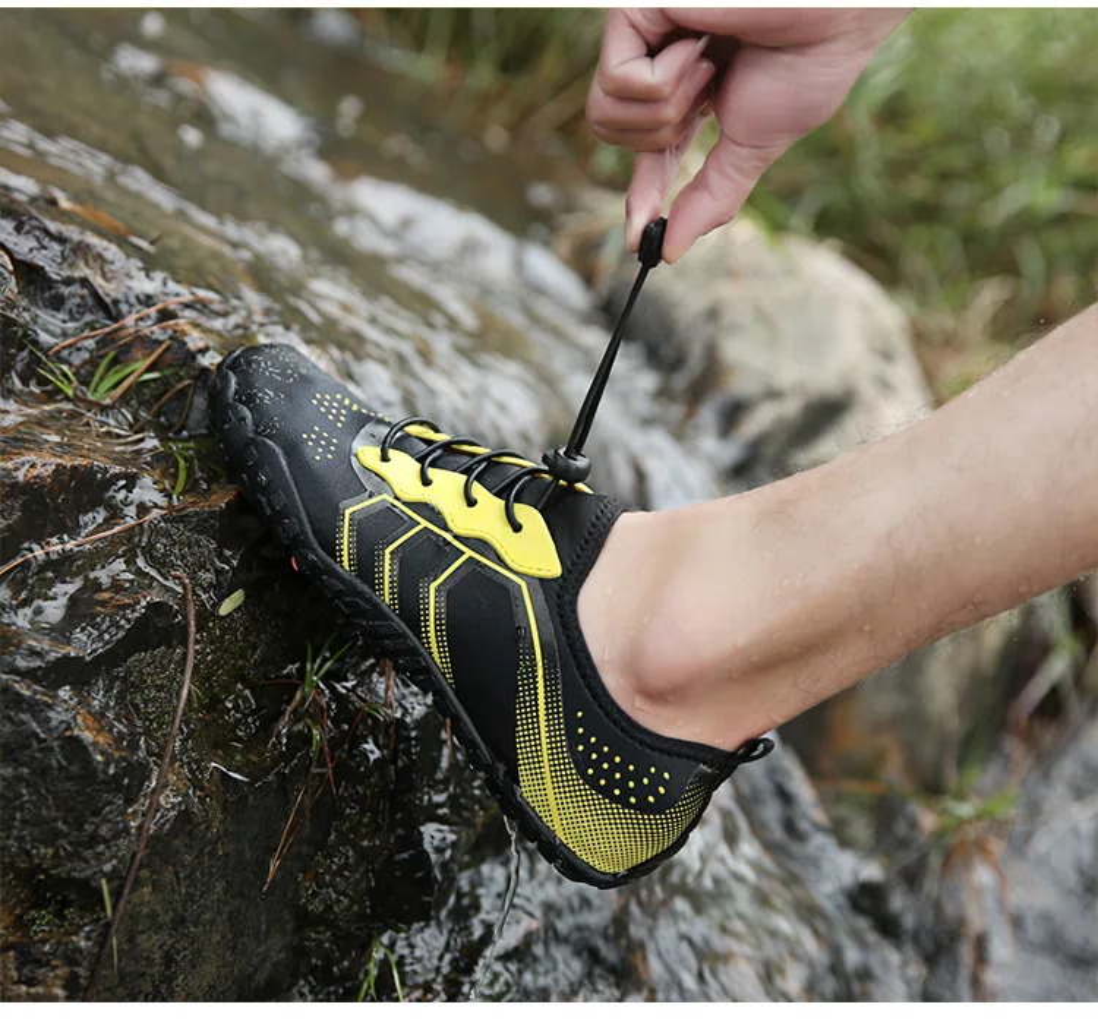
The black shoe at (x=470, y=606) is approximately 10.7 cm in width.
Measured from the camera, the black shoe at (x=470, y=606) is 59.6 cm away.
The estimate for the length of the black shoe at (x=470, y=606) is 26.5 cm.
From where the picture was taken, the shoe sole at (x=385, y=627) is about 59.6 cm away.
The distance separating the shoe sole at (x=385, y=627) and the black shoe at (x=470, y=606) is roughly 3.5 cm.
